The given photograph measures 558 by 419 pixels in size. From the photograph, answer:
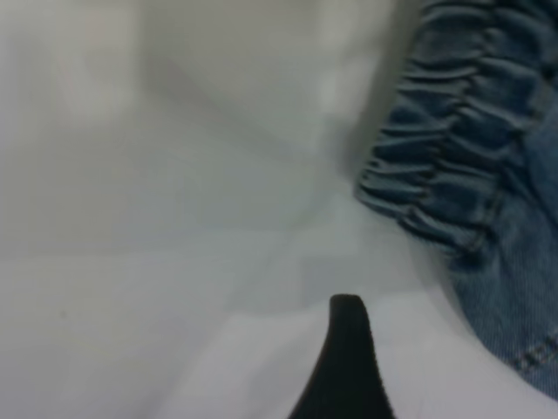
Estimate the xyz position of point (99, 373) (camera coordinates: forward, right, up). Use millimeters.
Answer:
(169, -58, -49)

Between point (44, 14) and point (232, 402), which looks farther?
point (232, 402)

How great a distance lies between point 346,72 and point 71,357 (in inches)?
4.65

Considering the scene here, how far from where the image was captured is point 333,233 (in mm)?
168

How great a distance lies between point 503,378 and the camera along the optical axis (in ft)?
0.683

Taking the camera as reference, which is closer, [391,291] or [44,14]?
[44,14]

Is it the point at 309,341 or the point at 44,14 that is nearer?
the point at 44,14

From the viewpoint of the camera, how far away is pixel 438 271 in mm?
183

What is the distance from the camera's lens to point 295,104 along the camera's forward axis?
150 millimetres

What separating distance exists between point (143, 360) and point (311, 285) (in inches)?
2.29

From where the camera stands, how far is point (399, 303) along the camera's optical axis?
0.184 meters

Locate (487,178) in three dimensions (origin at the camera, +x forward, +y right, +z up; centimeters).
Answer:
(15.5, 5.8, 1.1)

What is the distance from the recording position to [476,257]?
6.59 inches

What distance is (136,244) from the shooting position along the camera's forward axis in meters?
0.156

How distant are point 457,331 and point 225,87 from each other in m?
0.120

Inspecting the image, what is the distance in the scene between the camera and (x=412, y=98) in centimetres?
14.3

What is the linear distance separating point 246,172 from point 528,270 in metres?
0.096
